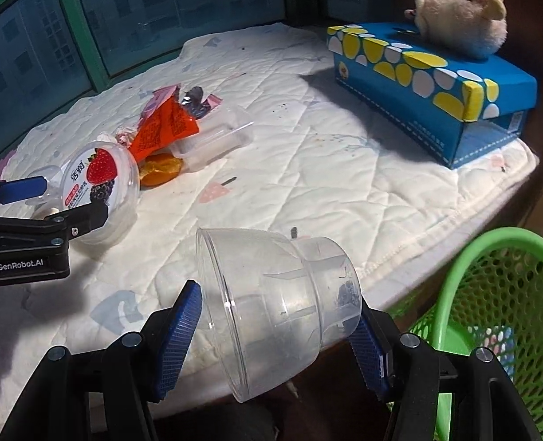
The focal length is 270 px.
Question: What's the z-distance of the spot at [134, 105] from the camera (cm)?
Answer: 42.6

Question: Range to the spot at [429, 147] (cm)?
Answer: 22.3

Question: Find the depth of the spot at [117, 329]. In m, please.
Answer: 0.162

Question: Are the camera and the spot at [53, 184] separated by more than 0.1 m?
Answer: Yep.

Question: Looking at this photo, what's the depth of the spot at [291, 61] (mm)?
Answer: 424

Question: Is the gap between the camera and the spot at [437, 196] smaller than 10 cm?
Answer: Nope.

